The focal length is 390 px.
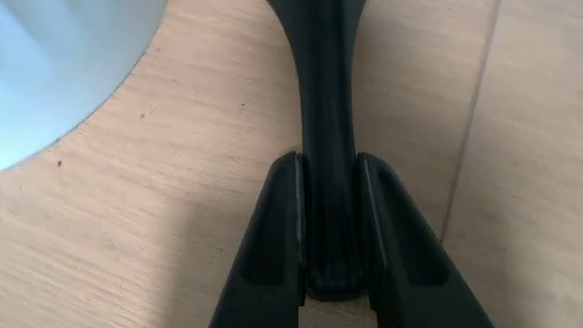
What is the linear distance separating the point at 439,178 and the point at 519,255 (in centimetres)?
3.8

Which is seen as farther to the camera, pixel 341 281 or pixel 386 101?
pixel 386 101

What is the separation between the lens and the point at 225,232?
0.137m

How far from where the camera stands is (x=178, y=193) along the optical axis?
14.3 centimetres

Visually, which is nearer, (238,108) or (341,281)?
(341,281)

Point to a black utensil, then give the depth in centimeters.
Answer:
[325, 72], 13.0 centimeters

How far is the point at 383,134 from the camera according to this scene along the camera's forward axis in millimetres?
149

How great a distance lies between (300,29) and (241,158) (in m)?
0.051

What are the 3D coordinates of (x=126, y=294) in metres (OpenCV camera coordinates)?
(-0.055, 0.044, 0.129)

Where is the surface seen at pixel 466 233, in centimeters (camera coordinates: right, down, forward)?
(6.3, 2.5, 13.7)

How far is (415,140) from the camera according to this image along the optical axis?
0.149 metres

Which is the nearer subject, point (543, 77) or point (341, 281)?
point (341, 281)

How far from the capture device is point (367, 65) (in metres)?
0.157

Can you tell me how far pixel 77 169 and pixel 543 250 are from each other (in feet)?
0.564

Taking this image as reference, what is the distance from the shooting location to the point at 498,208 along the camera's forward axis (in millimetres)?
139

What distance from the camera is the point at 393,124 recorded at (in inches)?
5.93

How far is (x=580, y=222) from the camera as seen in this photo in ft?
0.440
